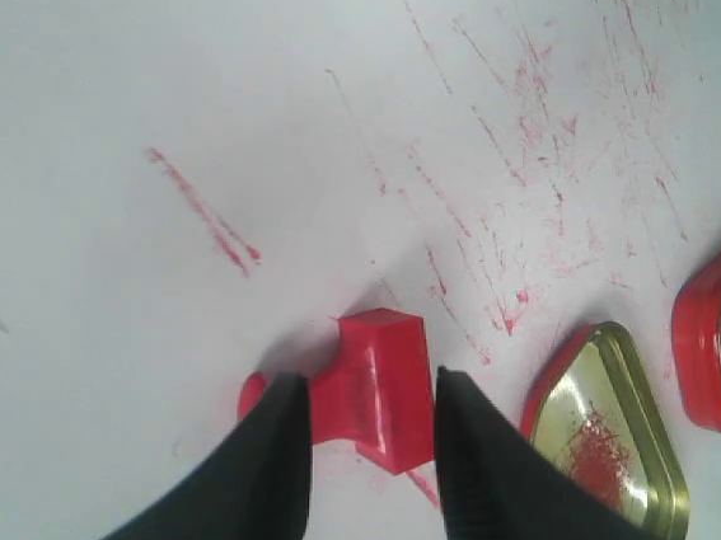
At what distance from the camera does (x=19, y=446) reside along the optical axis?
0.461ft

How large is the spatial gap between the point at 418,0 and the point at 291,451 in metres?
0.161

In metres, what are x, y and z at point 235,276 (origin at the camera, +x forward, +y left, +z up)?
(0.167, 0.033, -0.002)

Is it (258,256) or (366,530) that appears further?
(366,530)

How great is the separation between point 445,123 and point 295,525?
14.8 cm

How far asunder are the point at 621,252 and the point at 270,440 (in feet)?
0.774

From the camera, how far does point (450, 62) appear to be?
0.213 m

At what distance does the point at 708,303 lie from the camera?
0.304 meters

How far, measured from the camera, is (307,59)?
0.179m

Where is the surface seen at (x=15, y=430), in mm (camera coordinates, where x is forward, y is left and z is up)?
(140, 75, -35)

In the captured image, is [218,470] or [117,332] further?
[117,332]

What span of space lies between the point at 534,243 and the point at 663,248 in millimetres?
102

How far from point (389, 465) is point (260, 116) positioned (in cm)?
10.3

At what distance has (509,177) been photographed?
23.4 cm

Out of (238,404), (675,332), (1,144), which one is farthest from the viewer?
(675,332)

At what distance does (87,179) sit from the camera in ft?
0.477

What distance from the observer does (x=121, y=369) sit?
152 mm

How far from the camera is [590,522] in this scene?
0.070 m

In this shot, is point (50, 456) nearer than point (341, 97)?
Yes

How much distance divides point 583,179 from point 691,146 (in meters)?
0.100

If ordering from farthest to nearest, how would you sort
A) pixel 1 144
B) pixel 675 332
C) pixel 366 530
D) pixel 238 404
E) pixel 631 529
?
pixel 675 332 > pixel 366 530 > pixel 238 404 > pixel 1 144 > pixel 631 529

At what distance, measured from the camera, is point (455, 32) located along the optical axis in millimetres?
214

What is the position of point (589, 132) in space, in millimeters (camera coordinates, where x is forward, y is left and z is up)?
(265, -97, 58)
